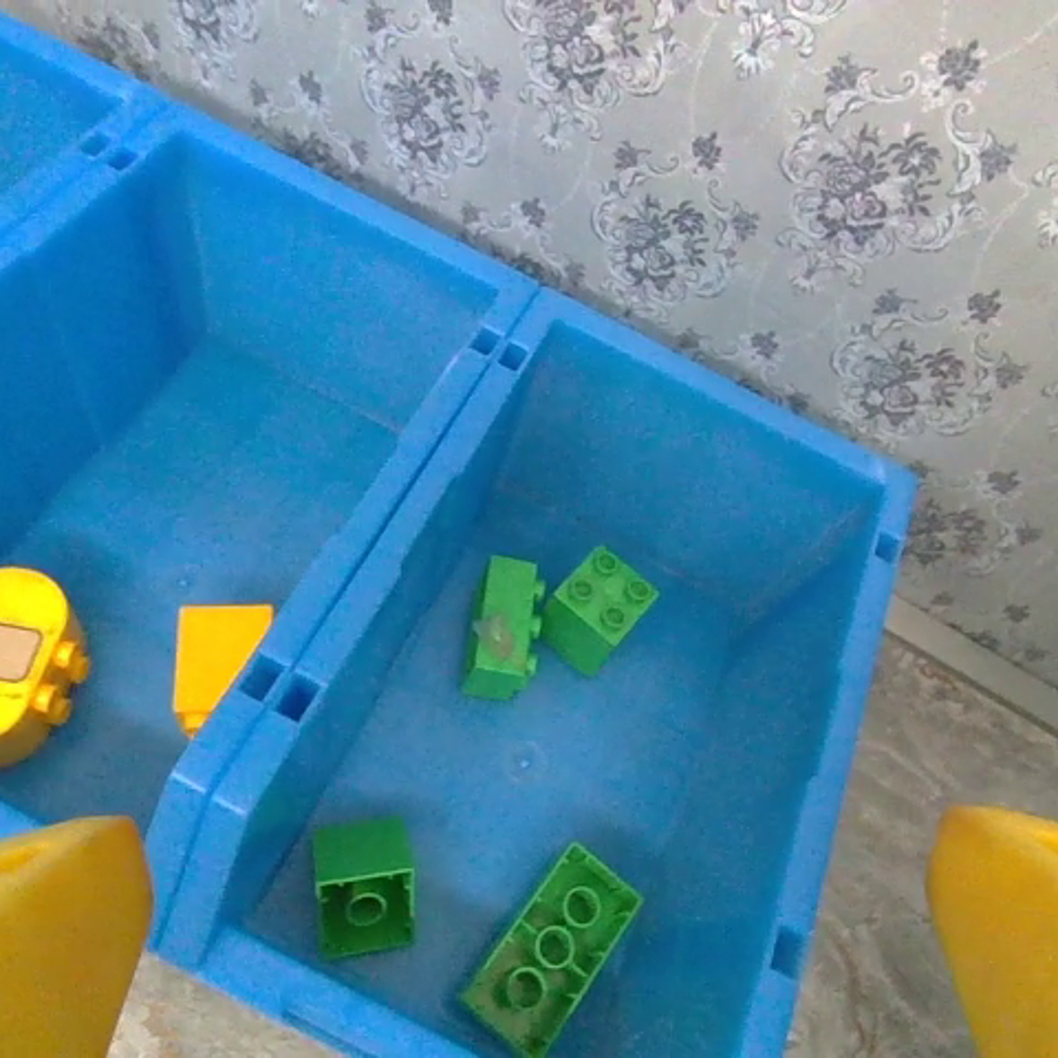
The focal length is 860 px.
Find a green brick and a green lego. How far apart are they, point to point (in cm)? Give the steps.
Green brick: at (605, 596), depth: about 33.7 cm
Green lego: at (541, 968), depth: about 28.9 cm
Gap across the image: about 12.5 cm
Depth gap = 33.7 - 28.9 = 4.8 cm
Straight-line distance = sqrt(gap across the image^2 + depth gap^2) = sqrt(12.5^2 + 4.8^2) = 13.4 cm
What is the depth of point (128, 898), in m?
0.09
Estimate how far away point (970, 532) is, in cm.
39.1
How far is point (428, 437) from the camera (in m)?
0.27
